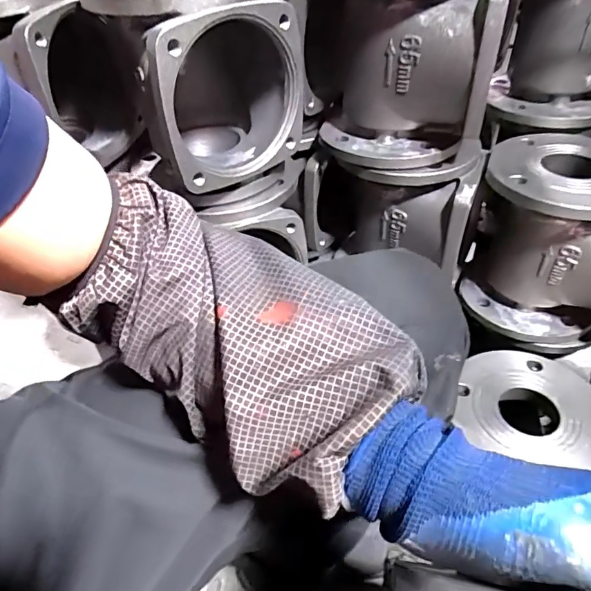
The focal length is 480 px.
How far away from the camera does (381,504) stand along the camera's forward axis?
210 mm

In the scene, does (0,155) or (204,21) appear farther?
(204,21)

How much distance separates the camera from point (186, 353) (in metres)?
0.248

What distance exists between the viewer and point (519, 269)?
59.1cm

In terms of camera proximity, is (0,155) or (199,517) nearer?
(0,155)

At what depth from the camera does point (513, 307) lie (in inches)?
24.73

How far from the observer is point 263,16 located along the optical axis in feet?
1.376

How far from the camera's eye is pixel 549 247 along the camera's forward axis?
0.545 m

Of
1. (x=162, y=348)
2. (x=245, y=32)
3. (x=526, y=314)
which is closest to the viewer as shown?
(x=162, y=348)

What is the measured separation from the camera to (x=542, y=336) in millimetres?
599

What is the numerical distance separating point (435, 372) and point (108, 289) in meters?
0.197

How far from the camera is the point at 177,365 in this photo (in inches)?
10.18

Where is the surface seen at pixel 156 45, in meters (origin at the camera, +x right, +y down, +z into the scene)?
(-0.108, -0.194, 0.375)

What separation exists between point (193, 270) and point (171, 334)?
3.6cm

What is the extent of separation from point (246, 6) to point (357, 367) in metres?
0.330

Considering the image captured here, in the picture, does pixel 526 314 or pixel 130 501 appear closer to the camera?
pixel 130 501

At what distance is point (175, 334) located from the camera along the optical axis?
0.253m

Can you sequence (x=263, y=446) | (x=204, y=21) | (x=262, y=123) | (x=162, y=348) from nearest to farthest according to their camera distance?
1. (x=263, y=446)
2. (x=162, y=348)
3. (x=204, y=21)
4. (x=262, y=123)

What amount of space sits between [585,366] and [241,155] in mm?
522

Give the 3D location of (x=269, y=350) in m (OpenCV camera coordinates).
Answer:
(-0.013, 0.027, 0.235)

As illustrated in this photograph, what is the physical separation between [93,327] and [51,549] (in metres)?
0.126

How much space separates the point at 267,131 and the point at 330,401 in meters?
0.402

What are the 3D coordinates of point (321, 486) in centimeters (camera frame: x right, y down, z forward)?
(1.1, 8.2, 20.5)
